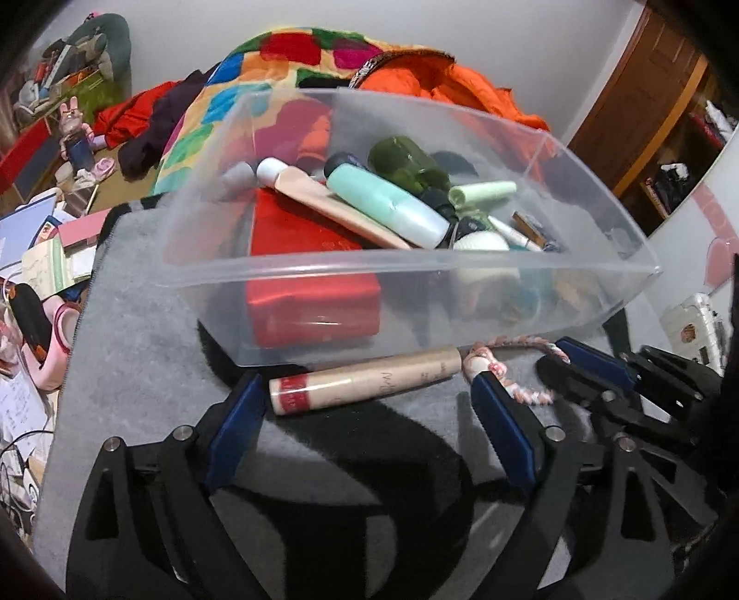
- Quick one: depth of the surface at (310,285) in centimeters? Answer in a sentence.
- In this image, the depth of the surface at (310,285) is roughly 7.2 cm.
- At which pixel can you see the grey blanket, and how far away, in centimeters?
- (139,360), 10.5 cm
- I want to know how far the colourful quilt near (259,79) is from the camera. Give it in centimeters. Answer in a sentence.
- The depth of the colourful quilt near (259,79) is 42.4 cm.
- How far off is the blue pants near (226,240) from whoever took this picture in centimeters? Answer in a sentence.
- I'd need a view that shows the blue pants, and this one doesn't.
